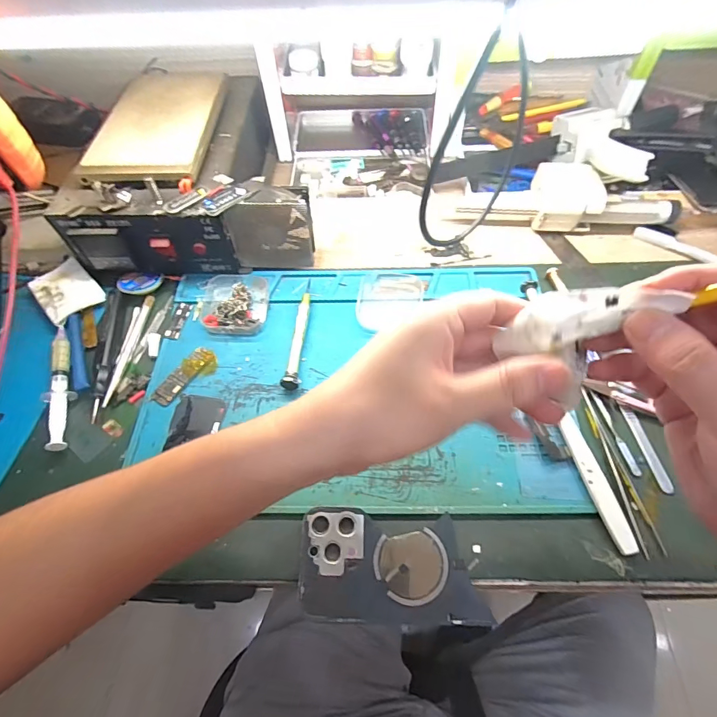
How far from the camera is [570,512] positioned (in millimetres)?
309

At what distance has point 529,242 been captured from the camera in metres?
0.463

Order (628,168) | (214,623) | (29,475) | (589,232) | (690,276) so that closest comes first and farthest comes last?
(690,276) < (29,475) < (628,168) < (589,232) < (214,623)

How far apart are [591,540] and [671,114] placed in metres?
0.506

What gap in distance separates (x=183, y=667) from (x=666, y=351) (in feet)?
3.975

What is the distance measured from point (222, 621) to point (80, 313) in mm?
937

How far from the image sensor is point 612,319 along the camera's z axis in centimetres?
19.1

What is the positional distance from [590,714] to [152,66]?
93.3 centimetres

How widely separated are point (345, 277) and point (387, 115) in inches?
11.74

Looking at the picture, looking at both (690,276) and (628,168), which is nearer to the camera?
(690,276)

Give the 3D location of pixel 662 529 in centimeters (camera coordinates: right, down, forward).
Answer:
(22.7, 12.8, 30.5)

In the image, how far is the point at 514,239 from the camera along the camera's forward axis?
466 millimetres

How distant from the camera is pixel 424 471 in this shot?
1.077ft

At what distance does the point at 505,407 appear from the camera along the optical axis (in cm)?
19.0

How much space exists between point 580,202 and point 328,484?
15.14 inches

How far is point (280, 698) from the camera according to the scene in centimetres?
41.2

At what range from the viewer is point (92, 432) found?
356 millimetres

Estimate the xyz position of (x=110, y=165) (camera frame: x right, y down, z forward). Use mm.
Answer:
(-238, -186, 393)

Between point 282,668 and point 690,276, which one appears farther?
point 282,668

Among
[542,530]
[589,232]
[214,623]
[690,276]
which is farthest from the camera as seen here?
[214,623]

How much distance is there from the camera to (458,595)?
0.936 feet

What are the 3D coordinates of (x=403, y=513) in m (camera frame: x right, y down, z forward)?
(0.034, 0.118, 0.312)
